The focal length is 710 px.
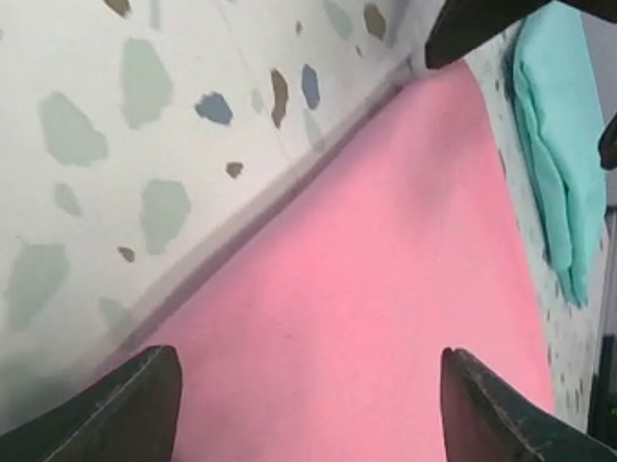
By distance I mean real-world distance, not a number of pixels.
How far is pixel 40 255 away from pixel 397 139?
0.16m

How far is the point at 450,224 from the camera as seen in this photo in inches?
11.95

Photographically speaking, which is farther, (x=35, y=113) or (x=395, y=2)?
(x=395, y=2)

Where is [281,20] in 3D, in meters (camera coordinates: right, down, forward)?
(-0.009, -0.070, 0.239)

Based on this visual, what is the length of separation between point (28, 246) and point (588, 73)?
56.8cm

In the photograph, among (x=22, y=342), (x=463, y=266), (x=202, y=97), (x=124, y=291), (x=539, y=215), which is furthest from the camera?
(x=539, y=215)

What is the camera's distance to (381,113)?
28.9 centimetres

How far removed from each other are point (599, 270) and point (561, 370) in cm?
20.7

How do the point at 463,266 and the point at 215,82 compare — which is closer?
the point at 215,82

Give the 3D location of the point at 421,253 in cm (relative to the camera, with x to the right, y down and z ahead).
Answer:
(4.4, 0.9, 27.6)

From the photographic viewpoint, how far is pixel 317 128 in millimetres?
252

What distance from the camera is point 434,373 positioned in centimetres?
26.9

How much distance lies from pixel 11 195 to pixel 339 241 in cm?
10.9

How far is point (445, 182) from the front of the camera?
30.4 centimetres

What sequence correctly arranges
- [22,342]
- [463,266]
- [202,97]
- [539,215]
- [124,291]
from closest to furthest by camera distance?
[22,342]
[124,291]
[202,97]
[463,266]
[539,215]

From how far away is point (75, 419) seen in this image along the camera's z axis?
102 millimetres

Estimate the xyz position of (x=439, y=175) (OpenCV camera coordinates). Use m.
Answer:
(0.056, -0.024, 0.302)

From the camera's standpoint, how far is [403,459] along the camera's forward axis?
239mm

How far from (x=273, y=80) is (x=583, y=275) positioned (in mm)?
389

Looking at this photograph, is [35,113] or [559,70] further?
[559,70]

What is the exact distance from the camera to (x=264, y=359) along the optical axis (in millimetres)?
190

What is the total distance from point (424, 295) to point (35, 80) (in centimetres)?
16.8

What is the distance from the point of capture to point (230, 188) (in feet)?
0.68
